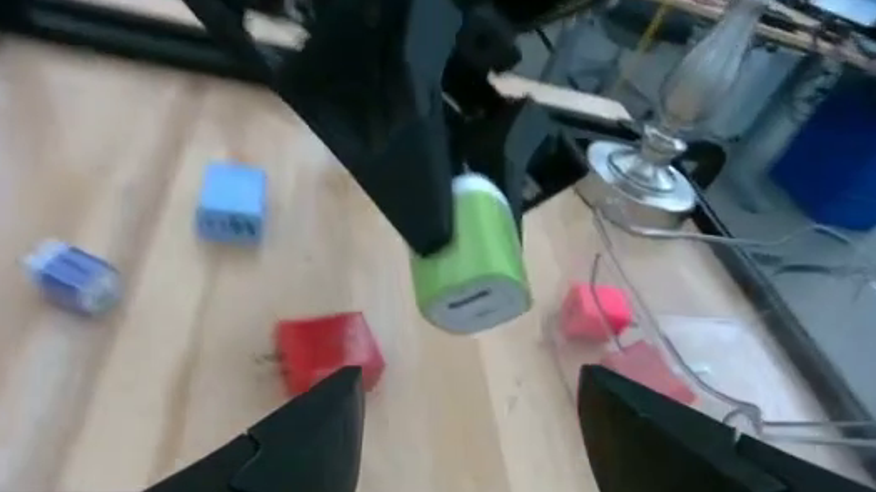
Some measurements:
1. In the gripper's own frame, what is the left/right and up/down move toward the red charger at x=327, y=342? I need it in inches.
left 2.5 inches; down 3.3 inches
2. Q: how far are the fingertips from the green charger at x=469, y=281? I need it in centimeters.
3.6 centimeters
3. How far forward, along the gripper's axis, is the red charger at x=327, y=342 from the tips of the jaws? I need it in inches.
7.6 inches
